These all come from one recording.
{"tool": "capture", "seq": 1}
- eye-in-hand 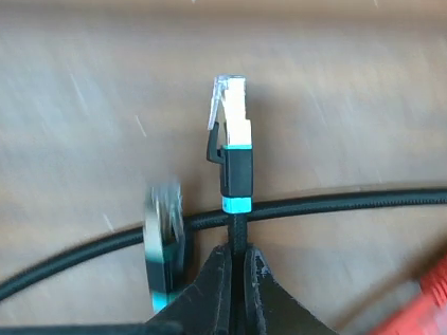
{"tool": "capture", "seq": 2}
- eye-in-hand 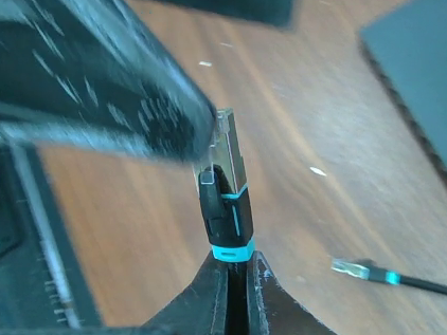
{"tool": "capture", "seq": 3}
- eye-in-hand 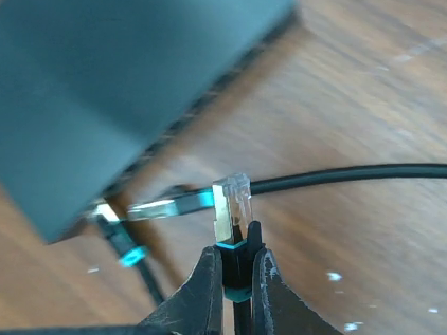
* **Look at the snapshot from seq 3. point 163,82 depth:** 18 centimeters
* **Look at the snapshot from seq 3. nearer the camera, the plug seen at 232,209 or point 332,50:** the plug seen at 232,209
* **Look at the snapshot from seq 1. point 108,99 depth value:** 15 centimeters
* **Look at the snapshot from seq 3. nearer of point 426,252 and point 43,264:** point 426,252
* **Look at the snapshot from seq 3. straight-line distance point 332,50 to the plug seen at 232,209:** 10 centimeters
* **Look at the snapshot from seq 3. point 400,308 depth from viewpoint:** 18 centimeters
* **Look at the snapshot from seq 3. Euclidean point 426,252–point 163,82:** 14 centimeters
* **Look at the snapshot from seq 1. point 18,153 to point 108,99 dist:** 4 centimeters
